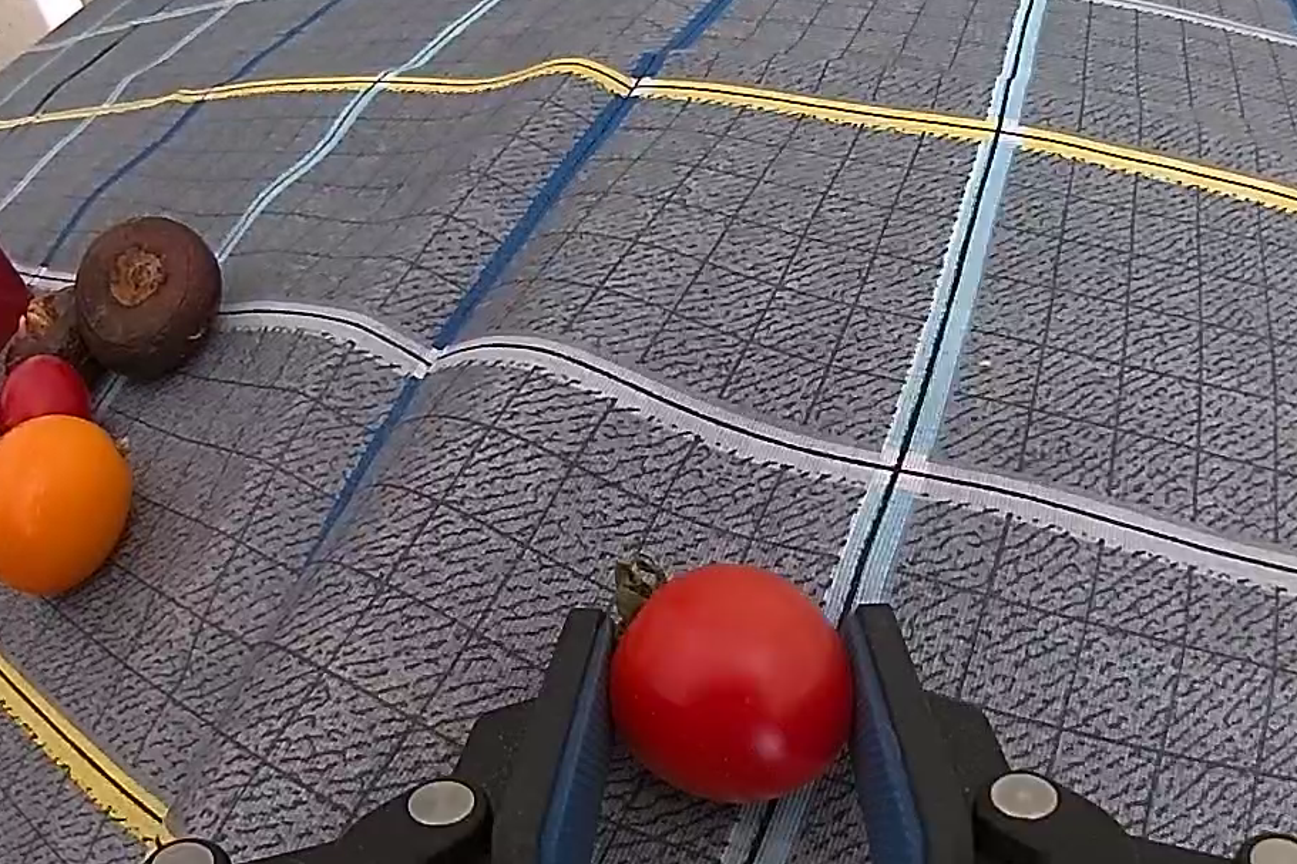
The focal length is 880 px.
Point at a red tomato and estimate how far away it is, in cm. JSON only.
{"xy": [733, 681], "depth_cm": 9.9}
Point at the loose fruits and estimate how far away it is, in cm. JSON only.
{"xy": [50, 503], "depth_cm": 13.8}
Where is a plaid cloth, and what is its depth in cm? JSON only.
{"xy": [1161, 372], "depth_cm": 15.5}
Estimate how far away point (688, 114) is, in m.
0.23
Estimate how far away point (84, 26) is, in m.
0.48
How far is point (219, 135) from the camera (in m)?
0.28
